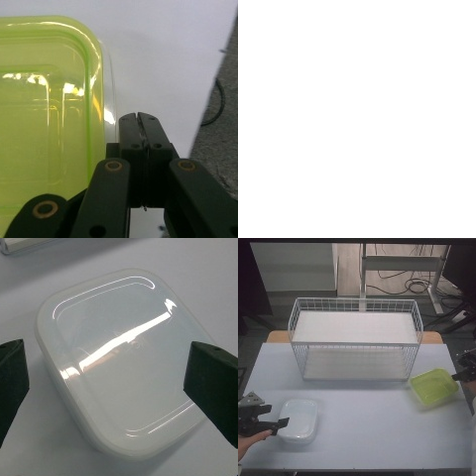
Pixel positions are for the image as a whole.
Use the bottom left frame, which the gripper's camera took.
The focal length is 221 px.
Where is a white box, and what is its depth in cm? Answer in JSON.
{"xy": [120, 364], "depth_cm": 14.1}
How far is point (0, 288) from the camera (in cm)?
22.8
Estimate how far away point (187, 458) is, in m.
0.185
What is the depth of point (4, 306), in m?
0.219
